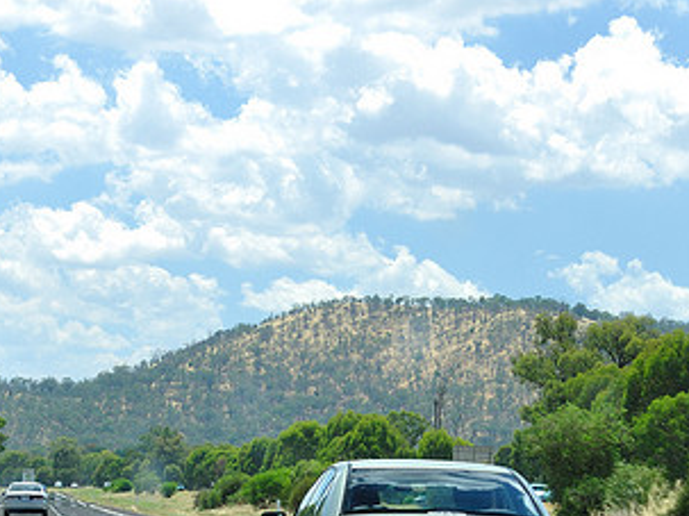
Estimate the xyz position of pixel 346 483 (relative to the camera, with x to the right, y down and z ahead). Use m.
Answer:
(0.02, 1.83, 11.92)

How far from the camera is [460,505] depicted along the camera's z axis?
458 inches

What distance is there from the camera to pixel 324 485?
1305 cm

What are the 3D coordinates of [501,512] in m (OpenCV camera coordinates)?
(1.23, 2.00, 11.51)

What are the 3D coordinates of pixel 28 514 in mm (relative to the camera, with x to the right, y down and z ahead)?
(-15074, 12256, 70221)

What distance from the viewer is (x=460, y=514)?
1129 cm

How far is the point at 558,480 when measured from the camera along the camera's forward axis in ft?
201

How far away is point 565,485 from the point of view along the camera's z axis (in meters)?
60.8

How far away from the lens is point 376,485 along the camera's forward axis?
1183 cm

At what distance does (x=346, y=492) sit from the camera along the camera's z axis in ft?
38.7

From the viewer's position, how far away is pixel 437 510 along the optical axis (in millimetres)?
11531

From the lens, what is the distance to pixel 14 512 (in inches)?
2672
